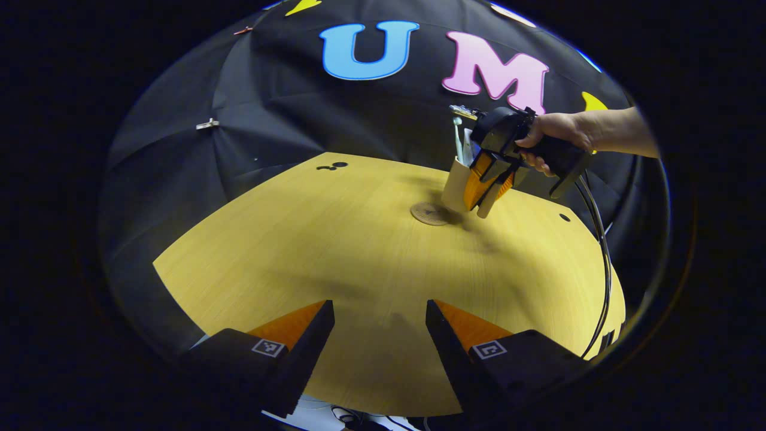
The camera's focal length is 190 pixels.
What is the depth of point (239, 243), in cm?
25.7
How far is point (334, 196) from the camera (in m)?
0.43
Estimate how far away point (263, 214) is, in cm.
33.7
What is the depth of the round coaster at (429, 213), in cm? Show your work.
Physical span ≈ 8.2 cm
Edge pixels: (410, 208), (446, 219)
Span in the image = √((446 - 410)² + (219 - 208)²) = 38 px
Depth = focal length × physical span / span in the image = 190 × 8.2 / 38 = 41.0 cm
